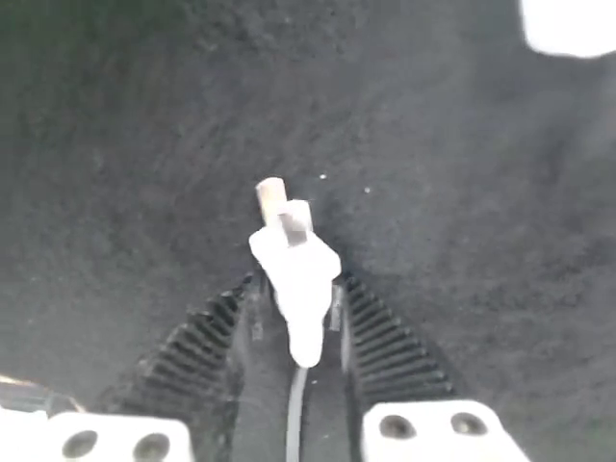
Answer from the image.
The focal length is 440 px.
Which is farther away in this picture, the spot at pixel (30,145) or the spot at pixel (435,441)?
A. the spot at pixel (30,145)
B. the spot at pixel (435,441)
A

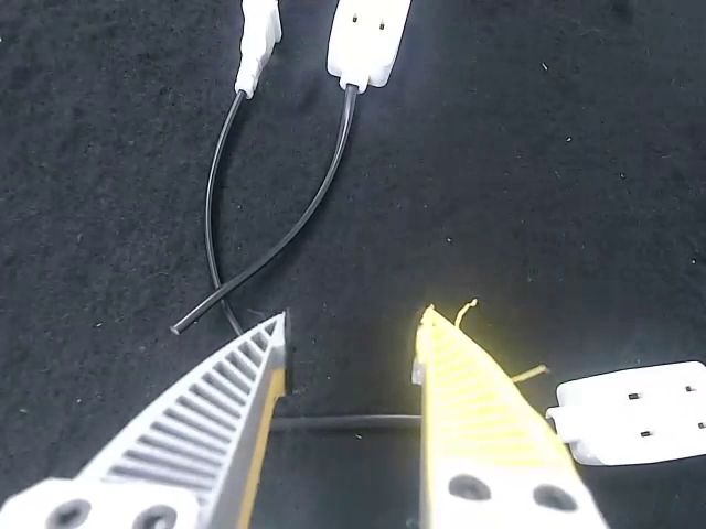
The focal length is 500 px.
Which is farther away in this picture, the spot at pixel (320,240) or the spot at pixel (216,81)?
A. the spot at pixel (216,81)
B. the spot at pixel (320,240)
A

